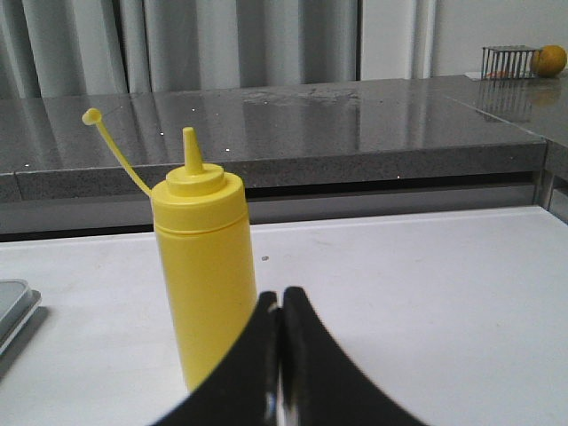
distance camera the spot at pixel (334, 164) 56.8 centimeters
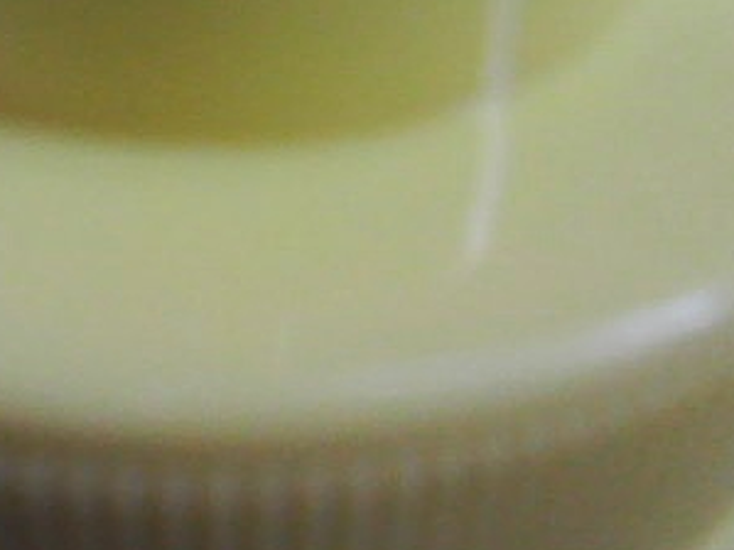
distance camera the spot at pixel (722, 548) 7.6 centimeters
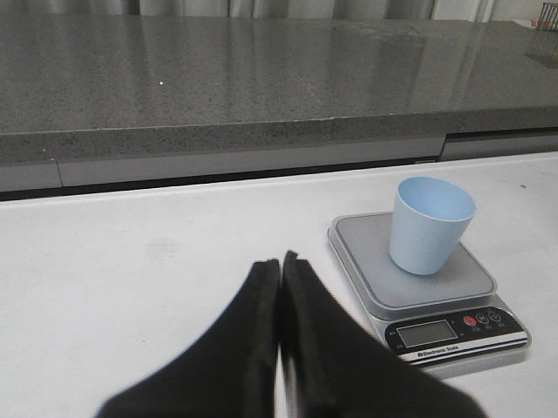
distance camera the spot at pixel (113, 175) 58.6 centimeters
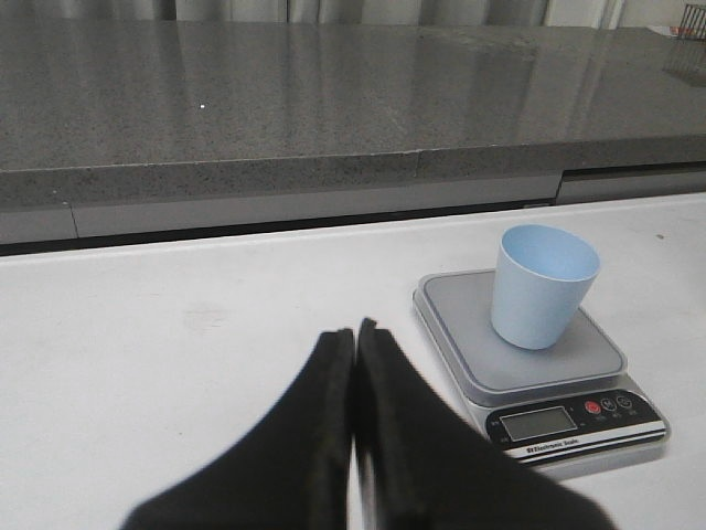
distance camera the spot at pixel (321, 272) 57.3 centimeters
